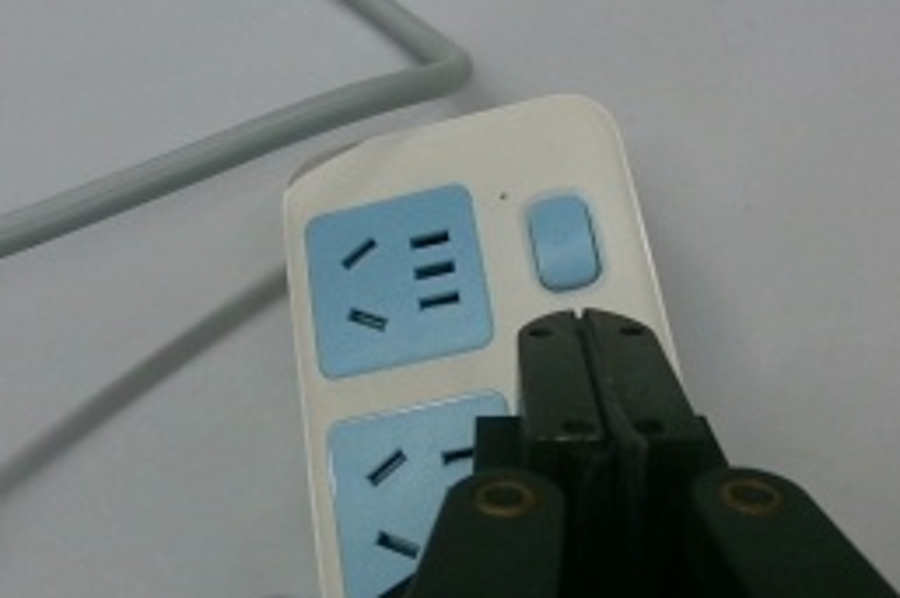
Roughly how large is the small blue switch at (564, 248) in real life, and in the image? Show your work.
True size ≈ 1.9 cm
Endpoints: (554, 196), (572, 288)
Apparent size = √((572 - 554)² + (288 - 196)²) = 94 px
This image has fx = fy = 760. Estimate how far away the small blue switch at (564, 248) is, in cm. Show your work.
Depth = focal length × true size / apparent size = 760 × 1.9 / 94 = 15.4 cm
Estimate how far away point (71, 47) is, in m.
0.214
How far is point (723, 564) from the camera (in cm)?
6.4
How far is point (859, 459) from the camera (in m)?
0.157
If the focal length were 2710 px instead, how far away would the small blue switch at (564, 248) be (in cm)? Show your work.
Depth = focal length × true size / apparent size = 2710 × 1.9 / 94 = 54.8 cm
